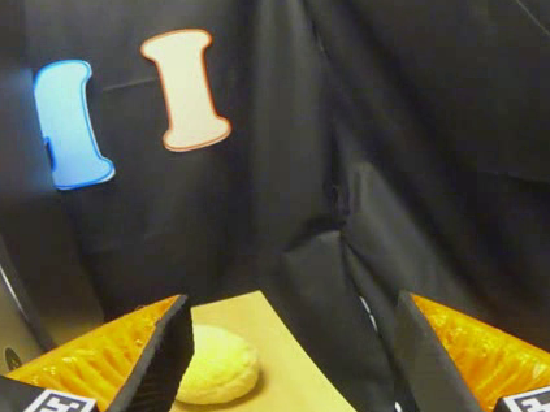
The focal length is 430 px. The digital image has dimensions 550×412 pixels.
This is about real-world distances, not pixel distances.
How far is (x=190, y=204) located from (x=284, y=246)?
0.262m

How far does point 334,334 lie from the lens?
41.35 inches

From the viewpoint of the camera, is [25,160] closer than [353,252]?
Yes

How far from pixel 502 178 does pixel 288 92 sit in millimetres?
566

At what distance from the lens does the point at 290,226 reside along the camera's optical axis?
39.94 inches

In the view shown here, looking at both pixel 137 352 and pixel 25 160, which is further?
pixel 25 160

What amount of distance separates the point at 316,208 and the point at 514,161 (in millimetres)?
548

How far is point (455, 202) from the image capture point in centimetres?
66.2

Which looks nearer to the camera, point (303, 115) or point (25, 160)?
point (25, 160)

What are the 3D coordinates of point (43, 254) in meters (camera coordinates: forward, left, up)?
(0.458, 0.284, -0.080)

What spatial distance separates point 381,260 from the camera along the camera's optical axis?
90.0 centimetres

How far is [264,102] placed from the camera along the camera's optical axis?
37.31 inches

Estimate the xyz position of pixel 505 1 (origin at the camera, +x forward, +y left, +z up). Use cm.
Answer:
(38.5, -28.0, 26.6)

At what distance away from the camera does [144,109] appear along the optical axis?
33.43 inches

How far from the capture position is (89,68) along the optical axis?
76.3 centimetres

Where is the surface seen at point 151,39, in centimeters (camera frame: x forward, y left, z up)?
(81.5, 27.9, 40.4)

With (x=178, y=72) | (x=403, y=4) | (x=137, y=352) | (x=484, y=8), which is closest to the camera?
(x=137, y=352)

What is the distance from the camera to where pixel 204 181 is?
3.099 ft

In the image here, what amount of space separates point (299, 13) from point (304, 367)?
84.5 centimetres

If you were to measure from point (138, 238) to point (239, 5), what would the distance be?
26.16 inches

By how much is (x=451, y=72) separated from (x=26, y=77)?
627mm

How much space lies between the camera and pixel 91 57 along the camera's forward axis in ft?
2.532

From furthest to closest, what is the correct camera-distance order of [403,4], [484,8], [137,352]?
[403,4]
[484,8]
[137,352]
